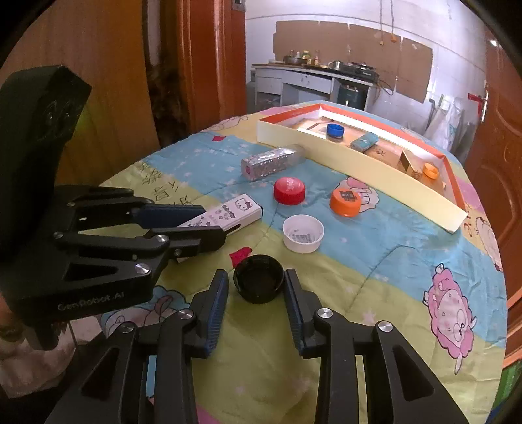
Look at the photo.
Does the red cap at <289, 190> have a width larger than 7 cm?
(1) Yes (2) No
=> 2
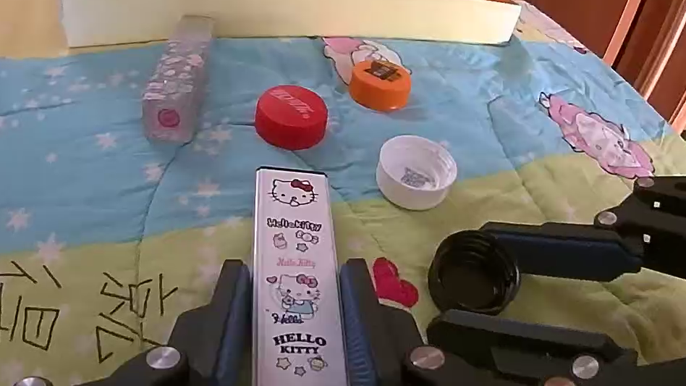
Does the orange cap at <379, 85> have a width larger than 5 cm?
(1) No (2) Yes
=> 1
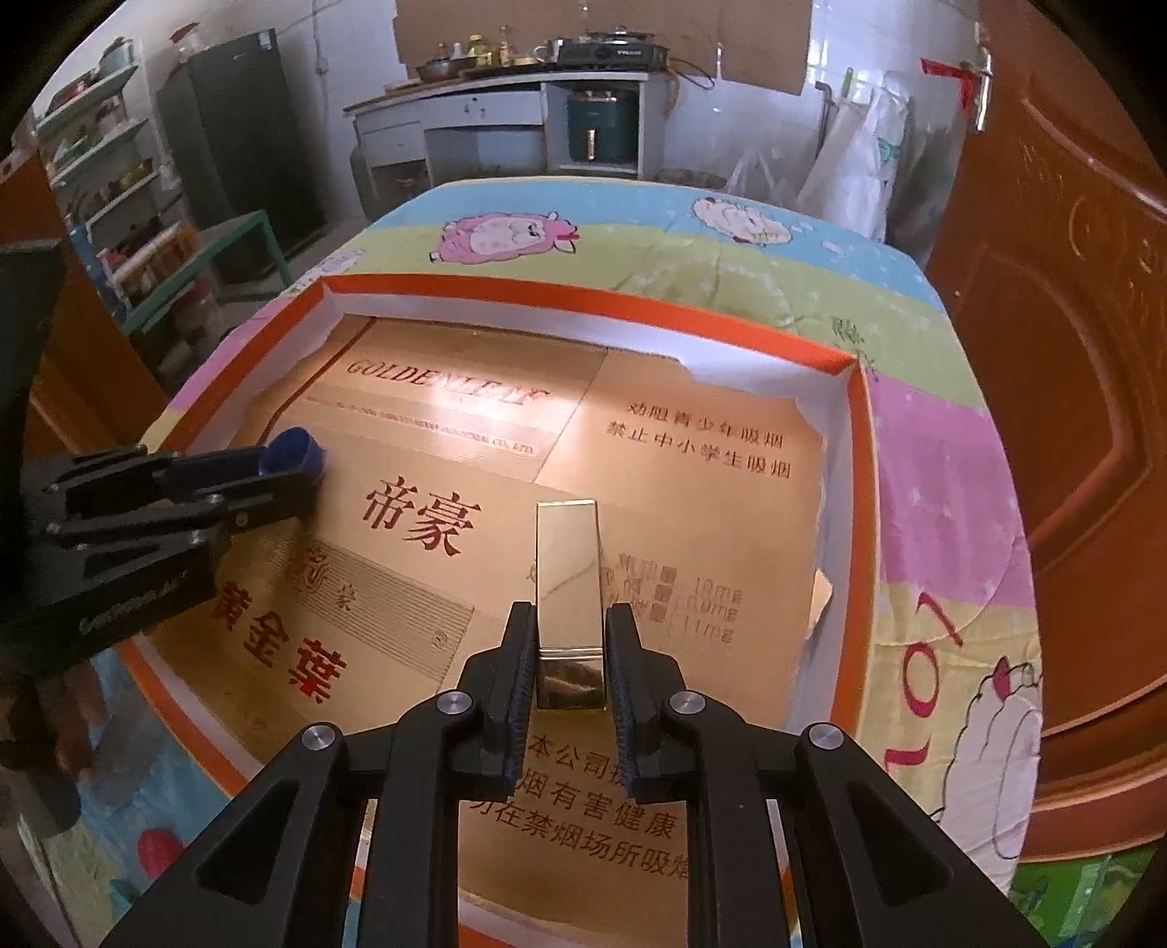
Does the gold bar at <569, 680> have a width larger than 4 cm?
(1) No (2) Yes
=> 1
